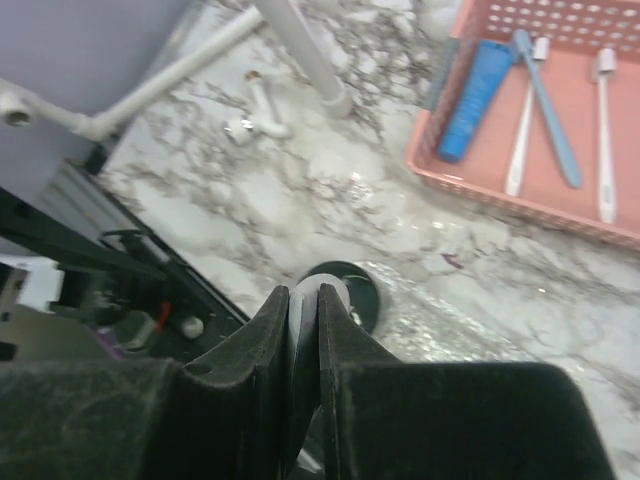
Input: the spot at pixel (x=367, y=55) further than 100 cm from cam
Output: No
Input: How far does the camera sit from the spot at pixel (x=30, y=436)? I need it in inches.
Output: 1.2 in
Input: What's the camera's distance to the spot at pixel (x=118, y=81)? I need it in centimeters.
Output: 63.6 cm
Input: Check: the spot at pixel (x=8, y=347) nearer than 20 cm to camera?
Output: No
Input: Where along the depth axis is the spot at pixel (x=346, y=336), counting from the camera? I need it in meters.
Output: 0.093 m
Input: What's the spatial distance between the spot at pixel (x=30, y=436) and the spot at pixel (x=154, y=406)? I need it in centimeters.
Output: 0.9 cm
